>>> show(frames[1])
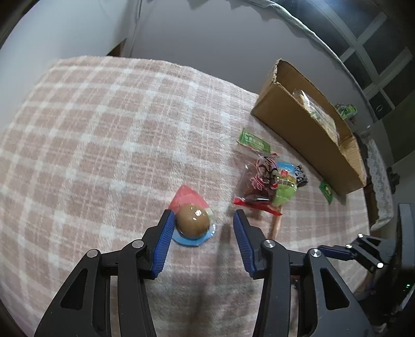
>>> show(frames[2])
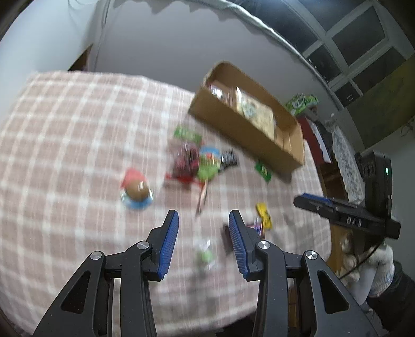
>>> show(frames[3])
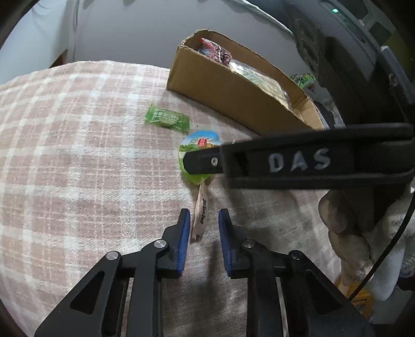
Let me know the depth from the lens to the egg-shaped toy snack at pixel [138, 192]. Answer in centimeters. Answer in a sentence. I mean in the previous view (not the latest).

The depth is 17.2 centimeters.

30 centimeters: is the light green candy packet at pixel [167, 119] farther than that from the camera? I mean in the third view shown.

no

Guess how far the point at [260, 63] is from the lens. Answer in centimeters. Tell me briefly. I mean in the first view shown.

About 53.0 centimeters from the camera.

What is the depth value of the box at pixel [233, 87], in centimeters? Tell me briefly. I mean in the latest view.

15.9 centimeters from the camera.

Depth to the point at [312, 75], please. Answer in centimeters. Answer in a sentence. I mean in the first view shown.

The depth is 51.7 centimeters.

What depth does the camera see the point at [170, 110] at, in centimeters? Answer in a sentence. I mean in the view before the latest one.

It's 26.3 centimeters away.

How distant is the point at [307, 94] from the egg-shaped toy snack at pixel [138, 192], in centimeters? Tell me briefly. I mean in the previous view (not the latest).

Straight line: 108.2 centimeters.

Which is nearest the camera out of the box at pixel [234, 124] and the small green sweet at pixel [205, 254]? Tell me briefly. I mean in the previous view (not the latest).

the small green sweet

